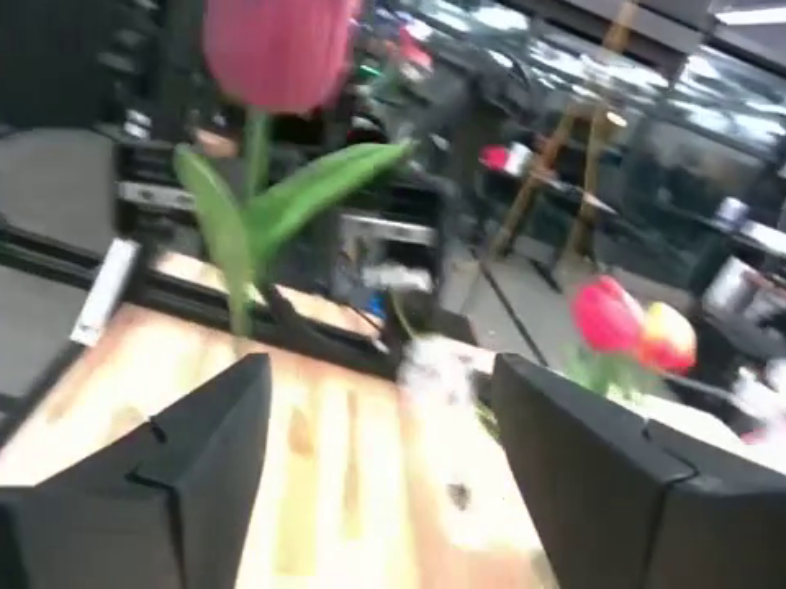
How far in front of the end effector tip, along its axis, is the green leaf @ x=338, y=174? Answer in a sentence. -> Only counting the approach direction, the green leaf @ x=338, y=174 is forward of the fingertip plane by 13.5 cm.
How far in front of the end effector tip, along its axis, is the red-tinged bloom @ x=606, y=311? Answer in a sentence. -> Only counting the approach direction, the red-tinged bloom @ x=606, y=311 is forward of the fingertip plane by 21.7 cm.
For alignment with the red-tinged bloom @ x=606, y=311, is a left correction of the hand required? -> No.
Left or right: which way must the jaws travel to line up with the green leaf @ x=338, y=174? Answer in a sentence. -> With respect to the fingers, the green leaf @ x=338, y=174 is located on the left.
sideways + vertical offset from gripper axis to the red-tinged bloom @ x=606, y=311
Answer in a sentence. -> To center the red-tinged bloom @ x=606, y=311 on the tool axis, the gripper moves 15.7 cm right and 7.7 cm down.
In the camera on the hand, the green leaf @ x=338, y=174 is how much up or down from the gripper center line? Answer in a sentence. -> In the gripper's frame, the green leaf @ x=338, y=174 sits relative to its pointing line, up or down, at 2.2 cm up.
